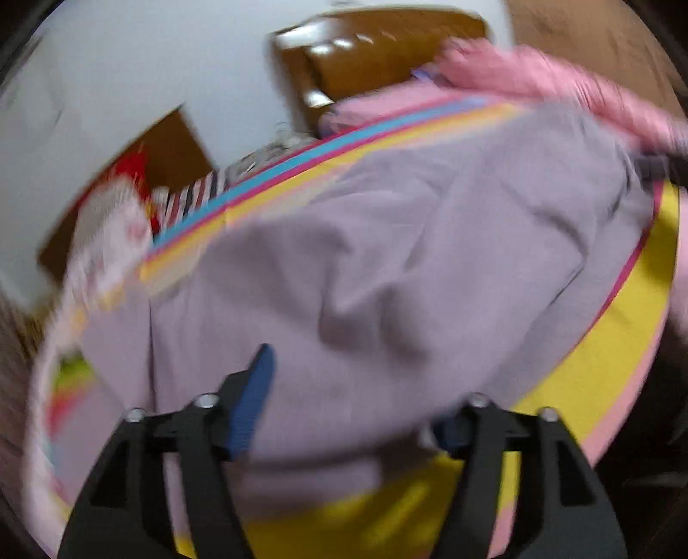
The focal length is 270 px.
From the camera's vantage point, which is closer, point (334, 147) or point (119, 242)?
point (334, 147)

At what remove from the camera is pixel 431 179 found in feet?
0.699

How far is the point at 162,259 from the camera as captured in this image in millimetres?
311

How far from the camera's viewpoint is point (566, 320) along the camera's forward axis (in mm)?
104

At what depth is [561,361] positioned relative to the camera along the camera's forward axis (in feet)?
0.307

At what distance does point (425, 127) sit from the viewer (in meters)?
0.378

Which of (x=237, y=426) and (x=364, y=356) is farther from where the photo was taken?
(x=364, y=356)

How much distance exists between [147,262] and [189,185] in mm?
1085

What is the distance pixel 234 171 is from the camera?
1.133 metres

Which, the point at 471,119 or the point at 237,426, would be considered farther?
the point at 471,119

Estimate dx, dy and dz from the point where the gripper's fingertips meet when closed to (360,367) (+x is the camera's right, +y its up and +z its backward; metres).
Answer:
(0.009, -0.005, 0.006)

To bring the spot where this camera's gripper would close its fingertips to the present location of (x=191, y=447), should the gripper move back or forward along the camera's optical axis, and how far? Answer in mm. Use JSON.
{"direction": "back", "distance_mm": 78}

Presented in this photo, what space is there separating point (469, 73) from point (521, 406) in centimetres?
129.0

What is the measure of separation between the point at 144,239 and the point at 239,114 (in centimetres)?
85.3

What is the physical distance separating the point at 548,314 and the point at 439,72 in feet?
5.033

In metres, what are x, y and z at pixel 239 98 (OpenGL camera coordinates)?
(-0.554, 1.003, -1.097)

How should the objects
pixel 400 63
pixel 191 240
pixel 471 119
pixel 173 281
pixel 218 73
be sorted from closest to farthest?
pixel 173 281 < pixel 191 240 < pixel 471 119 < pixel 218 73 < pixel 400 63

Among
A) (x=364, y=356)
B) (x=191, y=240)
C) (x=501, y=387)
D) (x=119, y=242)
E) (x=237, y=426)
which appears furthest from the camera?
(x=119, y=242)

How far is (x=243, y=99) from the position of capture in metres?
1.111

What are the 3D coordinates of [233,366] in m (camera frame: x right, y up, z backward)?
(-0.065, -0.049, -0.145)

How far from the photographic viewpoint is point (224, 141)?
121.6 cm

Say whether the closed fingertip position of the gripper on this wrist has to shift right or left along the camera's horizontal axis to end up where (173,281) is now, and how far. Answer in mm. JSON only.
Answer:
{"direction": "left", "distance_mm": 193}

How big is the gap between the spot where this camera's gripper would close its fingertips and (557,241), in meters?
0.157

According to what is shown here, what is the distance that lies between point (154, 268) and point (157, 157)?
124.2 centimetres

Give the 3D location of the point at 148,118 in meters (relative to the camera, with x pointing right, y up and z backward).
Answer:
(-1.029, 0.884, -0.917)

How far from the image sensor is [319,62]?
1001mm

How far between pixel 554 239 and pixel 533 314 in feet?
0.224
